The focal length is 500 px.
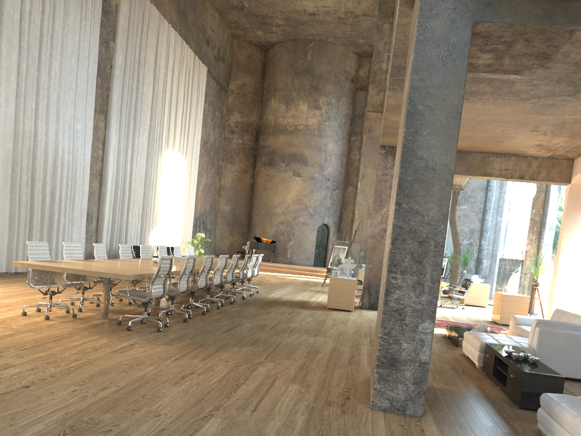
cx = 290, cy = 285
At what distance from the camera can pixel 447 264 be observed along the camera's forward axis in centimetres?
2054

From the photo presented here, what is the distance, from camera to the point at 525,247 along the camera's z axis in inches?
1211

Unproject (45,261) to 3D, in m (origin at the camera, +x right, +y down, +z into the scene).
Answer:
(-3.41, -0.33, 6.93)

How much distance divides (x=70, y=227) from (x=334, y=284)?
735 centimetres

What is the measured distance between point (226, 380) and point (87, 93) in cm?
1150

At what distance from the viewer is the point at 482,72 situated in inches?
198

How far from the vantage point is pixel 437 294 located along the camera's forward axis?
4173 millimetres

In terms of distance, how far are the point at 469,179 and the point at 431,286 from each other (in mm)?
14737

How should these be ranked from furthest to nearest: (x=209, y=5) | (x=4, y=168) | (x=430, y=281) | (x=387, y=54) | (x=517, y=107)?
(x=209, y=5)
(x=387, y=54)
(x=4, y=168)
(x=517, y=107)
(x=430, y=281)

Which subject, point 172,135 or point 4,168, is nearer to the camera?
point 4,168

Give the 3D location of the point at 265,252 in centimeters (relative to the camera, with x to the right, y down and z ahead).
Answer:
(-129, -170, 2610)

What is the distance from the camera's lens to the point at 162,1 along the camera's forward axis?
56.9 feet

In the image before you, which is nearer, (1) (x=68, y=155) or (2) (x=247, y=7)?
(1) (x=68, y=155)

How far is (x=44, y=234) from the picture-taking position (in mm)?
12140

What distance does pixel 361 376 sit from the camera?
5412 mm

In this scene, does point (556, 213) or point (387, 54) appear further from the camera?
point (556, 213)

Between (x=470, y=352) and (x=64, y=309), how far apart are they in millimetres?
6031

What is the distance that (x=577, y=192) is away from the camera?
1110cm

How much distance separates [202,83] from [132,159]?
24.1 ft

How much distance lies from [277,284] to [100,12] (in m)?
9.26

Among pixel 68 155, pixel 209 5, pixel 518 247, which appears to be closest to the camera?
pixel 68 155

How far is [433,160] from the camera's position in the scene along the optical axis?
4.11 meters

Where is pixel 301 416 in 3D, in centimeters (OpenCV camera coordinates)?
(9, 104, 396)
